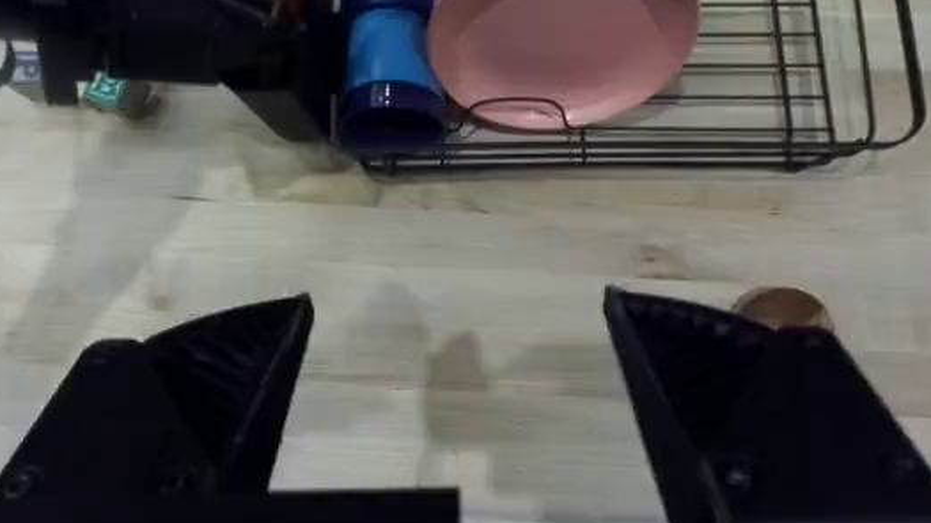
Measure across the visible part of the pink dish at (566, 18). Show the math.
Actual span: about 17.4 cm
Edge pixels: (428, 33), (696, 33)
Span in the image = 696 - 428 = 268 px
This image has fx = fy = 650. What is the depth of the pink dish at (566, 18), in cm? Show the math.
Depth = focal length * actual span / span in the image = 650 * 17.4 / 268 = 42.2 cm
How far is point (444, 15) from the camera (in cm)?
41.0
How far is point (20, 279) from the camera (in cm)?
50.8
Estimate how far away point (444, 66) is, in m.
0.450
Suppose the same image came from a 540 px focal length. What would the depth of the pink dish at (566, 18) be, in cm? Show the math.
Depth = focal length * actual span / span in the image = 540 * 17.4 / 268 = 35.1 cm
